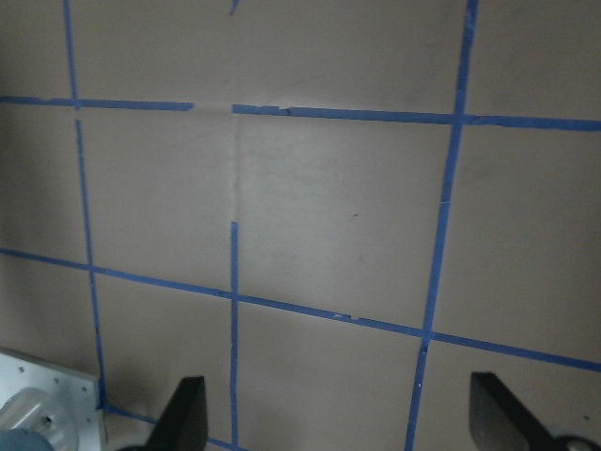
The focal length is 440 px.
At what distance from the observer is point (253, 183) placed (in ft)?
1.74

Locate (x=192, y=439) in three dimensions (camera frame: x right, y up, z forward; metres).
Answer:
(-0.031, -0.062, 0.128)

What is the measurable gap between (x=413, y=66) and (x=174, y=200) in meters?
0.34

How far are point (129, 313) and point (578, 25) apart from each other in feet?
2.12

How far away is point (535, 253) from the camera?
1.456ft

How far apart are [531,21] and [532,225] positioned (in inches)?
7.48

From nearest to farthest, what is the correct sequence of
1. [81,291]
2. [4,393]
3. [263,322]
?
[263,322]
[81,291]
[4,393]

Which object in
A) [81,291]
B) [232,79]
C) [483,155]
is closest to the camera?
[483,155]

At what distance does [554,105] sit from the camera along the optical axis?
405 millimetres

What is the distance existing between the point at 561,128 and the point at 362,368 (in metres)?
0.34

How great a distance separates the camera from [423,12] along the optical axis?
16.59 inches

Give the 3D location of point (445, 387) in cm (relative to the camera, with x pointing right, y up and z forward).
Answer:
(17.0, -19.0, 51.5)

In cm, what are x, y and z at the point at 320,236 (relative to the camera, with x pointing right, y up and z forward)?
(2.3, -1.3, 52.0)

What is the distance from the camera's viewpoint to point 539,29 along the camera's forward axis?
1.290 ft

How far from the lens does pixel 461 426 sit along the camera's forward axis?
1.710 feet

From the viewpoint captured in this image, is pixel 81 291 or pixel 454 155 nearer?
pixel 454 155

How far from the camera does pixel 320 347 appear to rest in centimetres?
55.9

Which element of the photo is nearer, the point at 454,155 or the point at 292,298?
the point at 454,155

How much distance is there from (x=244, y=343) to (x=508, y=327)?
1.076 ft

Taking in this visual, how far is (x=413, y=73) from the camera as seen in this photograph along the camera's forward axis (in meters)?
0.44

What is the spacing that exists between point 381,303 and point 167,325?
315 mm

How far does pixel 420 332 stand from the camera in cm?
50.8

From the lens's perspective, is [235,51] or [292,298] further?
[292,298]
